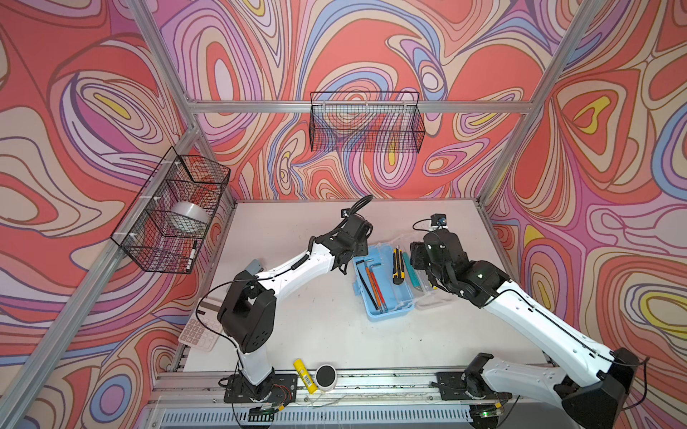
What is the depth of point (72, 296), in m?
0.533
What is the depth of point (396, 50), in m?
0.827
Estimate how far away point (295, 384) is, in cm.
74.8
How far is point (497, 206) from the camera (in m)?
1.173
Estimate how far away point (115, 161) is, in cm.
63.9
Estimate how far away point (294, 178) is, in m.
1.184
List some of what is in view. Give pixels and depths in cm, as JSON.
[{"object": "orange handled hex key", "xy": [381, 303], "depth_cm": 91.0}, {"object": "yellow black utility knife", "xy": [398, 276], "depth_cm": 88.1}, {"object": "black large hex key", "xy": [358, 263], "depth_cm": 101.4}, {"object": "black white tape roll", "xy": [325, 375], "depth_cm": 72.4}, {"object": "yellow glue stick", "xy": [312, 386], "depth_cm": 73.2}, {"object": "grey duct tape roll", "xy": [191, 210], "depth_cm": 75.5}]
